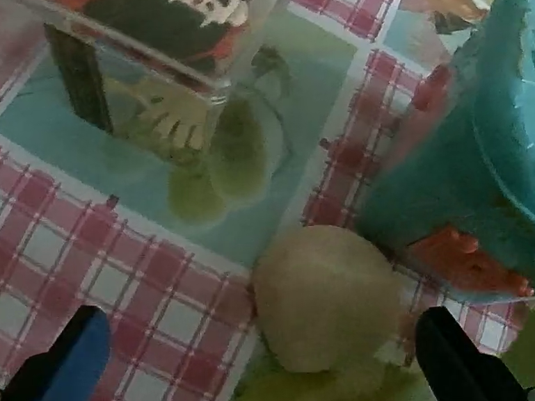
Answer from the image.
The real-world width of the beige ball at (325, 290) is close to 0.049 meters.
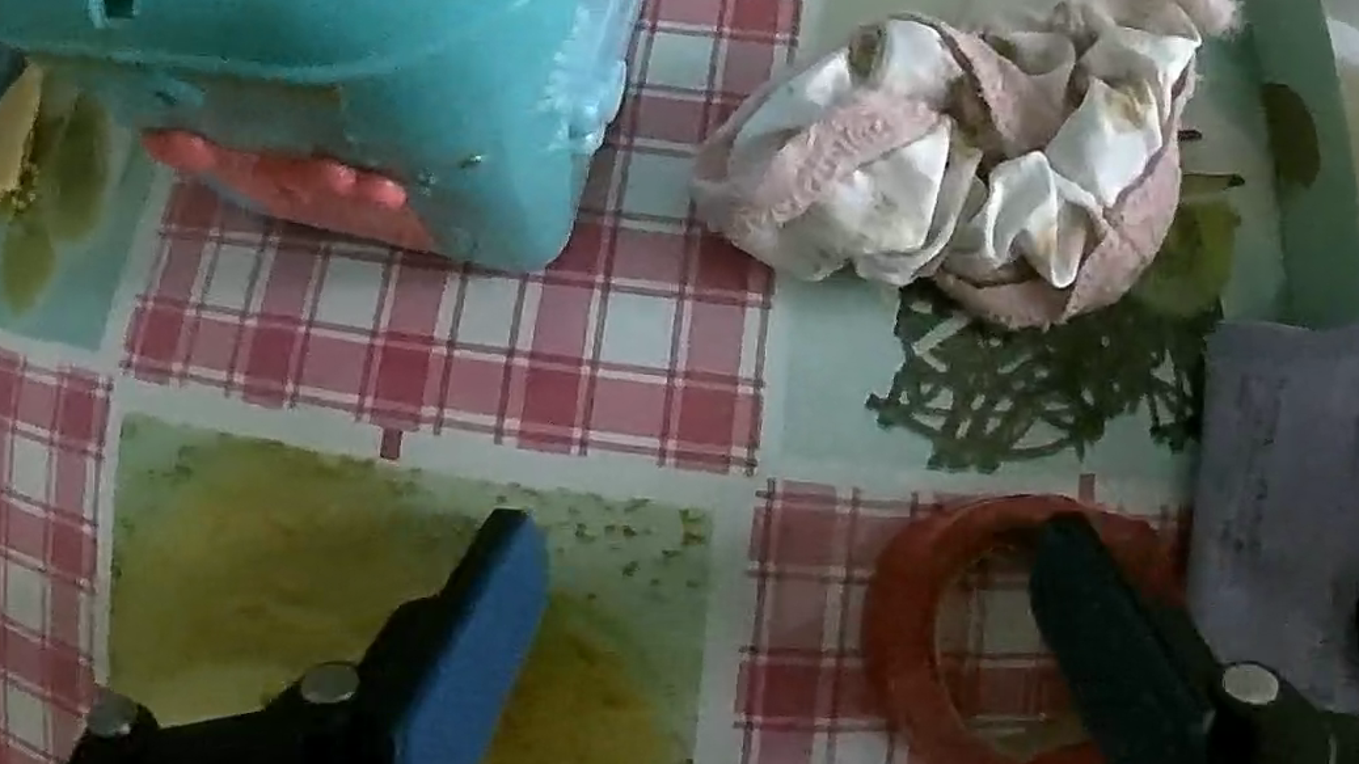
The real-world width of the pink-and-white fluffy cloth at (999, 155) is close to 0.059 meters.
